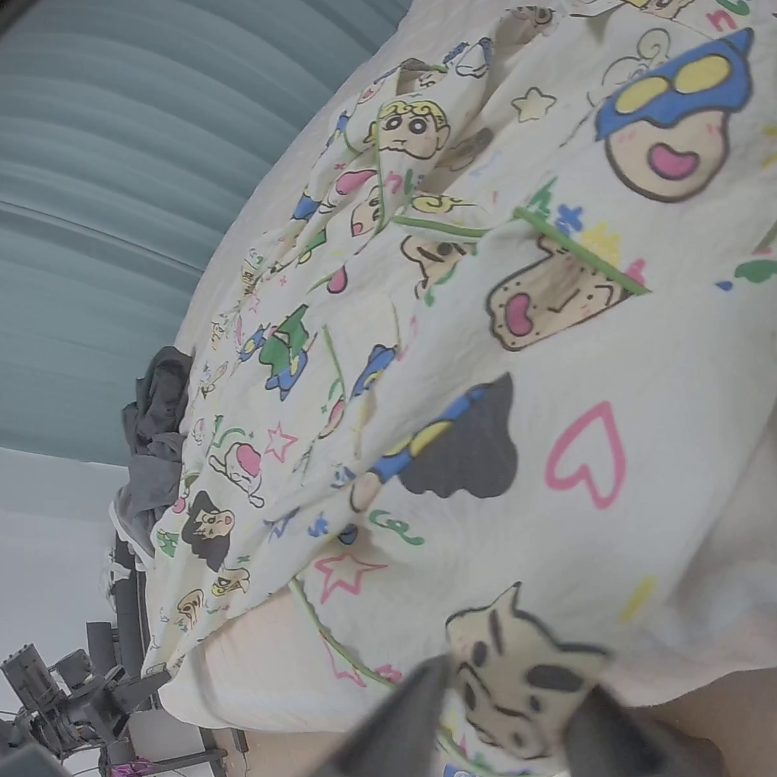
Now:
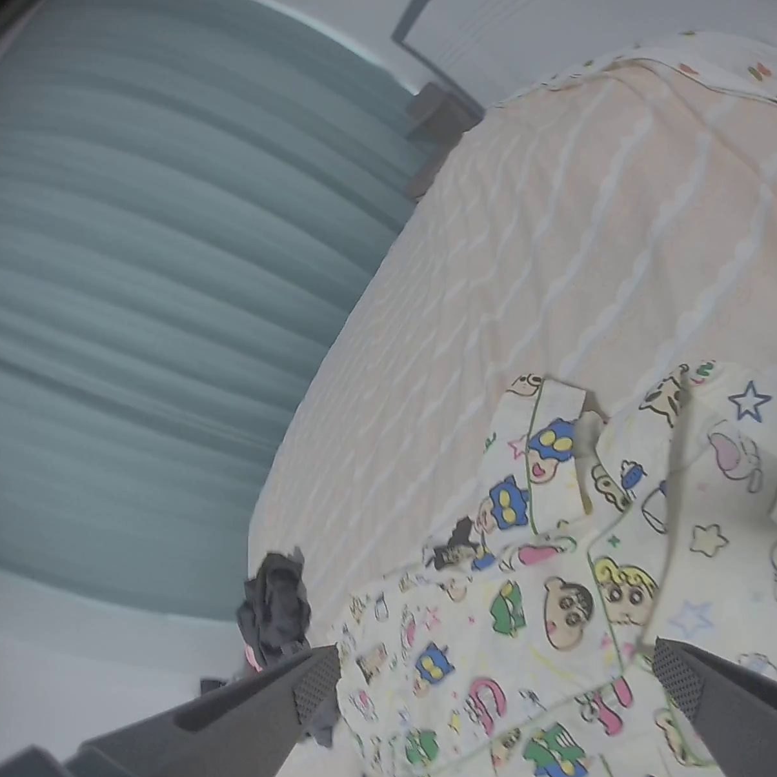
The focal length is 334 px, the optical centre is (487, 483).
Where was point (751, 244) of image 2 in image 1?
out of view
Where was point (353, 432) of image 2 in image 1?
[265, 212]
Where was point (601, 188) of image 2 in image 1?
out of view
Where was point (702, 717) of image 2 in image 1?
on the gripper
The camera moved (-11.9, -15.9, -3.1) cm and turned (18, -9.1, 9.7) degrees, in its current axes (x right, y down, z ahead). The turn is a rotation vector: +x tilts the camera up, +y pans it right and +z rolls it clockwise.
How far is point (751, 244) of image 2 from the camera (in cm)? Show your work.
Match in image 1: out of view, so can't triangulate
Estimated depth ≈ 17.9 cm
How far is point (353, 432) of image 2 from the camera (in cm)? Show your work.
Match in image 1: (265, 212)
Lens distortion: too large to triangulate
Estimated depth ≈ 65.7 cm
